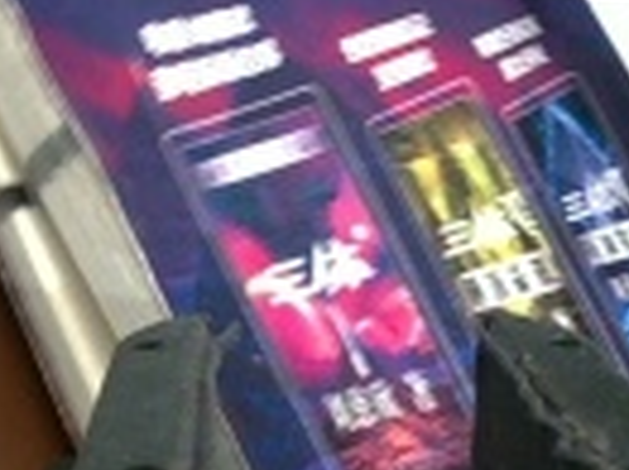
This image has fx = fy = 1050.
The estimated depth of the spot at (112, 261) from the camera is 114 millimetres.
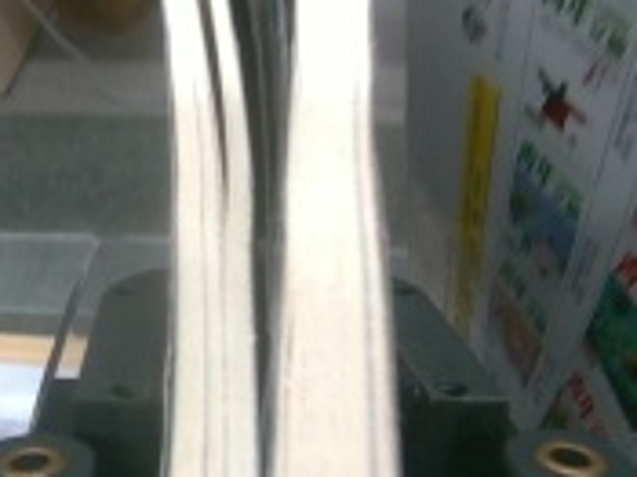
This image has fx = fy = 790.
The estimated depth of the spot at (136, 85) from the camera is 1663 millimetres.
